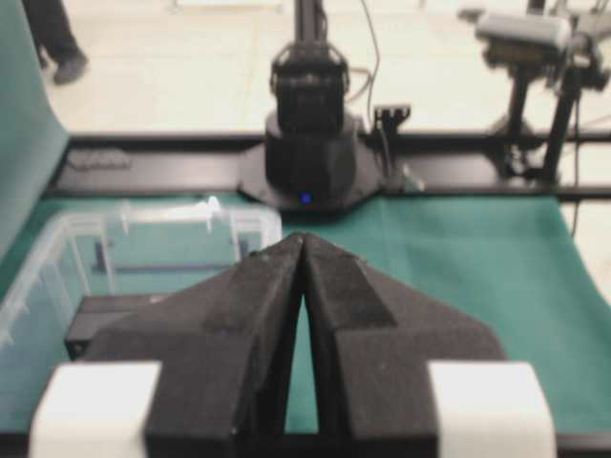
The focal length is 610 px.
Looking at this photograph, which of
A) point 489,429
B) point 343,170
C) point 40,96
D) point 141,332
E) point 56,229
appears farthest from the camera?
point 40,96

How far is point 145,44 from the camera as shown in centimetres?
282.3

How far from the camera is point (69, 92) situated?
2.411m

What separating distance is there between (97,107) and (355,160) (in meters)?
1.809

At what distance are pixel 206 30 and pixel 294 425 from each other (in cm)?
275.4

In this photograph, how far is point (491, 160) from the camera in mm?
776

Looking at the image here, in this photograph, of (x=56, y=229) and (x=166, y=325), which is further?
(x=56, y=229)

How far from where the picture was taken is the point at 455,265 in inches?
24.91

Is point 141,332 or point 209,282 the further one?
point 209,282

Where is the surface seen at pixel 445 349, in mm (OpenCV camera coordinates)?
(21, 17, 85)

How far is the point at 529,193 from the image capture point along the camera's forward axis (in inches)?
28.30

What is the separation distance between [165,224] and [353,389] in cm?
43.7

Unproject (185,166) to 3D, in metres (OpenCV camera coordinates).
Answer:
(-0.142, -0.076, 0.788)

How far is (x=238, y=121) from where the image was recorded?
2168 millimetres

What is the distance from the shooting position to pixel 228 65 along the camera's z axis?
2.600 meters

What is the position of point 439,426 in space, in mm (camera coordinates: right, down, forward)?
(17, 23, 70)

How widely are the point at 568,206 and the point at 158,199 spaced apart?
491 millimetres

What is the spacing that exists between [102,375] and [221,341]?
0.018 m

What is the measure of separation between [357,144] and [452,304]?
27.8 cm

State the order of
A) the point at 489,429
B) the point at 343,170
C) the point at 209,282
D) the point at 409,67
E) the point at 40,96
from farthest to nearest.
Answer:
the point at 409,67 > the point at 40,96 > the point at 343,170 > the point at 209,282 > the point at 489,429

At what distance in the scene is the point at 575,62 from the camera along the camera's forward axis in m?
0.674

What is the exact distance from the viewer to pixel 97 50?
277.3 cm

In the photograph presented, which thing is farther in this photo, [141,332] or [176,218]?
[176,218]
